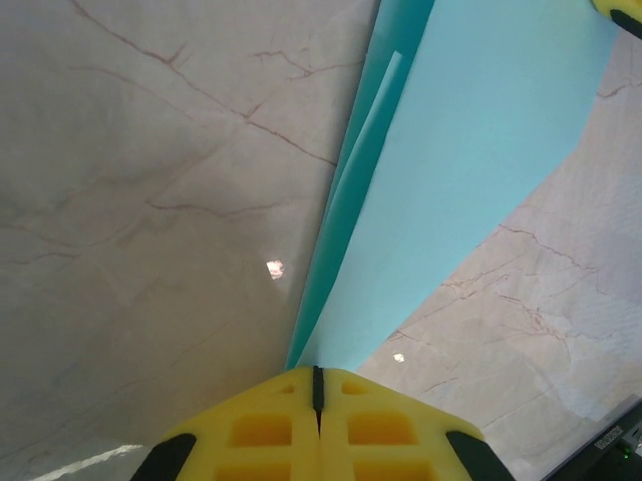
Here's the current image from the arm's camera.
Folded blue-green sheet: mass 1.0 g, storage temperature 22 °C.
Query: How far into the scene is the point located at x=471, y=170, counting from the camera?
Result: about 10.5 cm
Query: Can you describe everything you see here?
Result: A folded, thin sheet of light blue and teal material lies on a shiny, marble-patterned surface with reddish-brown veins. Yellow gripper fingers with black parts reach in from the bottom edge, and another bit of yellow and black shows in the top right corner. A dark device with a small green light sits in the bottom right corner.
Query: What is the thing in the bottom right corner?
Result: A black device with a green light
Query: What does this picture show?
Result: It shows a close-up view of a yellow gripper at a folded piece of thin, blue-green material on a marble-patterned surface.
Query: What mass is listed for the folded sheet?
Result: The listed mass of the folded sheet is 1.0 g.
